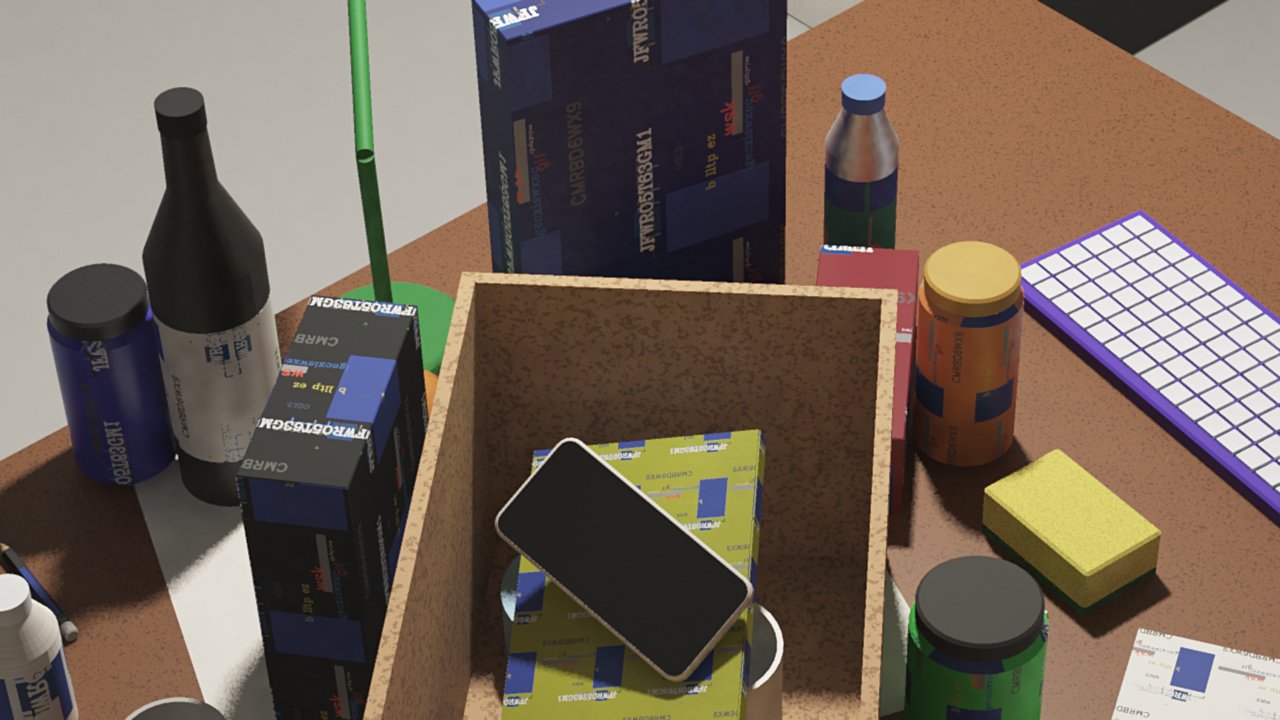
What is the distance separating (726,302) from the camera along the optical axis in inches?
68.39

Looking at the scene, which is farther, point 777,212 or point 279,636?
point 777,212

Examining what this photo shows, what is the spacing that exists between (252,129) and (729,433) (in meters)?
1.759

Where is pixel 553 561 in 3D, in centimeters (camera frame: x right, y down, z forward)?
(-4.9, 11.4, 165.6)

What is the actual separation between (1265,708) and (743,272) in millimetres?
512

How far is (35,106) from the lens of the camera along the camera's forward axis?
3416 mm

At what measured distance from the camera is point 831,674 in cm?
179.3

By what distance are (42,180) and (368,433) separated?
5.725ft

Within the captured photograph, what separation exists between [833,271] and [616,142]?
177mm

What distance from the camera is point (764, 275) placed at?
2068 mm

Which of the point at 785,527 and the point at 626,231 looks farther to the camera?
the point at 626,231

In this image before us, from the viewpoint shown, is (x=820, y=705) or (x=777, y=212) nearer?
(x=820, y=705)

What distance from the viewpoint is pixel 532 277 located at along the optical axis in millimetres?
1747

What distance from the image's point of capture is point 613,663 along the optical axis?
164.8 cm

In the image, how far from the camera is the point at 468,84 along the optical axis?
342.5 cm

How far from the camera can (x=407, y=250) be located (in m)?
2.120

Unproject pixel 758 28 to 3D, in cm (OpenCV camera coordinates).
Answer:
(7.8, -21.8, 192.6)
